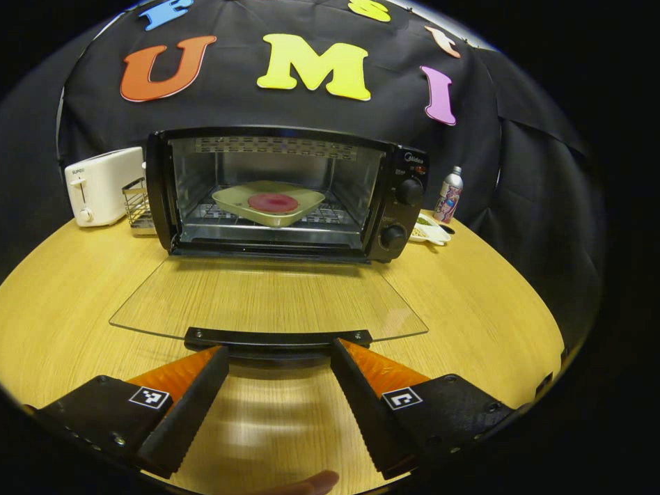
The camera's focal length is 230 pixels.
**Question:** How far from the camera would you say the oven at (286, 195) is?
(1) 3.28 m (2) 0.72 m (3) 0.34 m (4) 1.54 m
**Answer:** 3

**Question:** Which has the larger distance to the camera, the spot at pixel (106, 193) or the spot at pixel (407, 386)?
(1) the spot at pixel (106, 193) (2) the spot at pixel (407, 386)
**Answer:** 1

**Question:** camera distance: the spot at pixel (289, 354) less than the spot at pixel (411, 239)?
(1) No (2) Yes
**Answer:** 2

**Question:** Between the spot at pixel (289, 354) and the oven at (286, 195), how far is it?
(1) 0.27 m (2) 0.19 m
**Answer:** 1

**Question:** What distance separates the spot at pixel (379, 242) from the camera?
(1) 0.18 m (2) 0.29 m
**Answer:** 2

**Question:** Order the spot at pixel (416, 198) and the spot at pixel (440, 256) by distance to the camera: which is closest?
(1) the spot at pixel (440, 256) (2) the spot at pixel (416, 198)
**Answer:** 2

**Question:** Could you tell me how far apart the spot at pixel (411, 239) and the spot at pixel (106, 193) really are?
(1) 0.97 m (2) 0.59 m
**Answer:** 2

